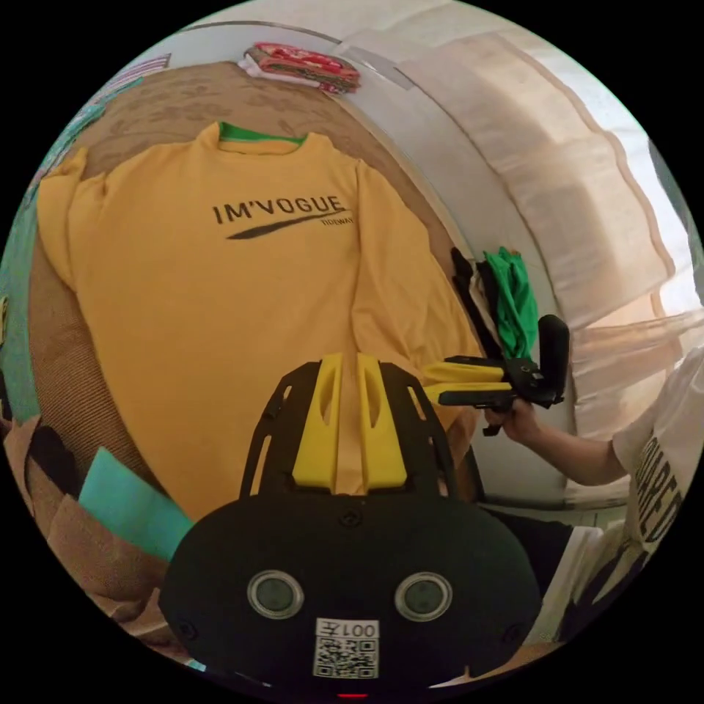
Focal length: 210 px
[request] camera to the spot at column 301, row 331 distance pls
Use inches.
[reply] Maybe 9.1 inches.
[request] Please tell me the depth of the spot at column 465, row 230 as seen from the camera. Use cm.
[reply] The spot at column 465, row 230 sits about 60.4 centimetres away.
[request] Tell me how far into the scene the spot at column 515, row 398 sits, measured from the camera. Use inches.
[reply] The depth is 7.8 inches.
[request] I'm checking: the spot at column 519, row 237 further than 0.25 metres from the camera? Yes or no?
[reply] yes
